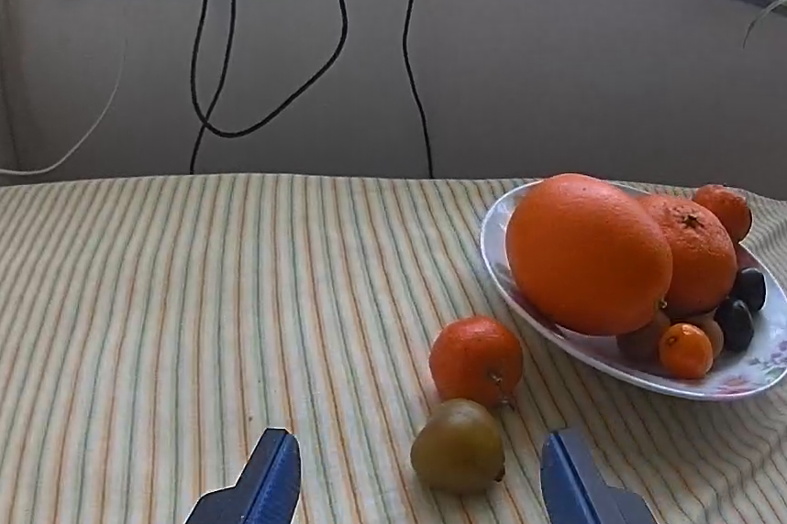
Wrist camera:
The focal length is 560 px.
(1) Distance of the floral white plate at pixel [740, 375] relative to the green-yellow fruit at pixel [460, 445] in inches? Answer in a sentence.
Solution: The segment joining the green-yellow fruit at pixel [460, 445] and the floral white plate at pixel [740, 375] has a length of 5.6 in.
(2) Exceeds 5 in in width: the tangerine at pixel [587, 255]?
Solution: Nope
(3) Planning a pinch grasp on the green-yellow fruit at pixel [460, 445]: how wide is it in inches? Answer in a sentence.
Solution: The breadth of the green-yellow fruit at pixel [460, 445] is about 1.3 in.
(4) Camera distance of the floral white plate in inches? Answer in a sentence.
Solution: The depth of the floral white plate is 9.0 in.
